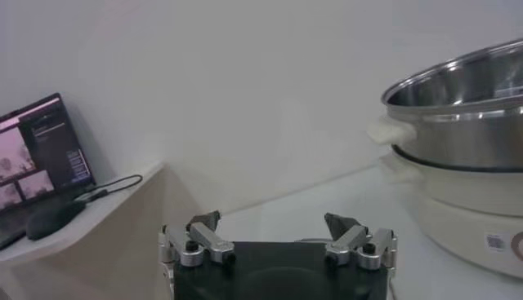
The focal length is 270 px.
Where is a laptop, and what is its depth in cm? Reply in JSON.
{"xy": [46, 175], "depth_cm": 71.8}
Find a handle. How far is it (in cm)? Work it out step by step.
Location: (389, 130)
Endpoints: (367, 131), (414, 128)
Size in the image = sqrt((414 - 367)^2 + (131 - 128)^2) = 47 px
True size ≈ 6.1 cm
Depth = focal length * true size / size in the image = 270 * 6.1 / 47 = 35.0 cm
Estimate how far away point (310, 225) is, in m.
0.554
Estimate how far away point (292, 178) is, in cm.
70.0
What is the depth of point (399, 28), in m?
0.587
